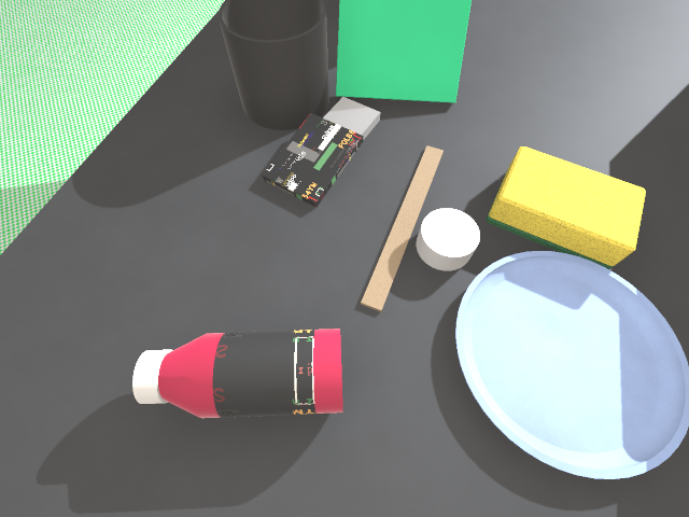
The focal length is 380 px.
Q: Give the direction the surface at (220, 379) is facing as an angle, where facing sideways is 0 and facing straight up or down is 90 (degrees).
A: 70
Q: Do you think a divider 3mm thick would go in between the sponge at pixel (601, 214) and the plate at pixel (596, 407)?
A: Yes.
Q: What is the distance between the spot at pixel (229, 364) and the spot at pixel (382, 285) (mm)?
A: 120
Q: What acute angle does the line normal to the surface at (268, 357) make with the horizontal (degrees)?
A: 84
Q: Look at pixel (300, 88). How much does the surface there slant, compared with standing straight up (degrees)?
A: 0
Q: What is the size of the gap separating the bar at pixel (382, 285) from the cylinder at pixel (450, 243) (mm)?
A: 5
